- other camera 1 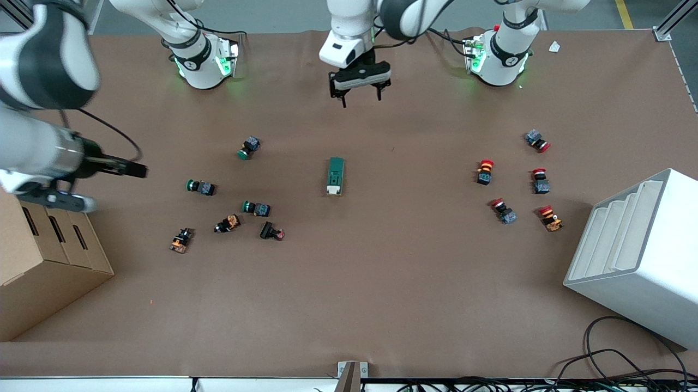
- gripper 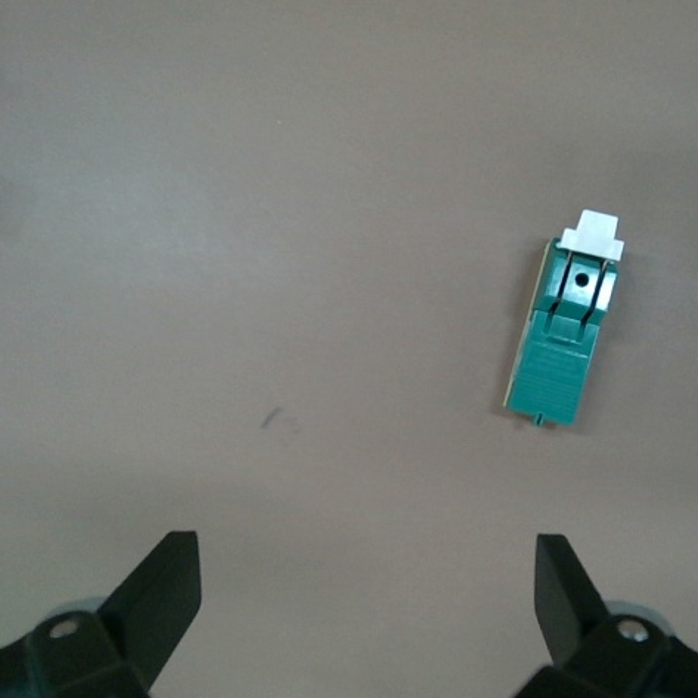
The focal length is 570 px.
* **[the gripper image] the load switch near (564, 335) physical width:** 4.6 centimeters.
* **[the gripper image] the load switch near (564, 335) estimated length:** 13.9 centimeters.
